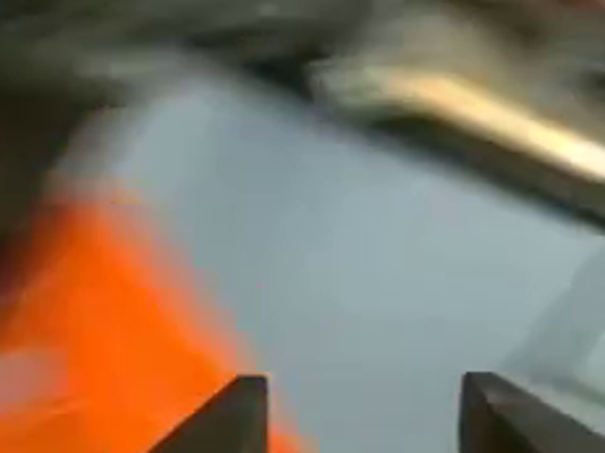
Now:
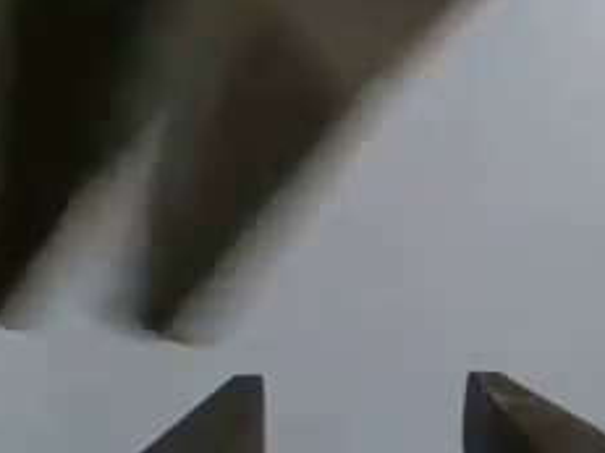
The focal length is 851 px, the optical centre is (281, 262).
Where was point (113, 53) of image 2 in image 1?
moved
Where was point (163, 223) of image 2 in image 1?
moved
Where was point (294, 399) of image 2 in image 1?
out of view
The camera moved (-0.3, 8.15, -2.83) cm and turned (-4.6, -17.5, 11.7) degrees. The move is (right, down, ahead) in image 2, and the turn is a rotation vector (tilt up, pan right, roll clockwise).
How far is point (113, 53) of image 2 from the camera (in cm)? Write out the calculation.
Match in image 1: it moved, so can't triangulate
Estimated depth: about 9.6 cm
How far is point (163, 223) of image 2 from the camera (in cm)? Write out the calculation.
Match in image 1: it moved, so can't triangulate
Estimated depth: about 8.7 cm
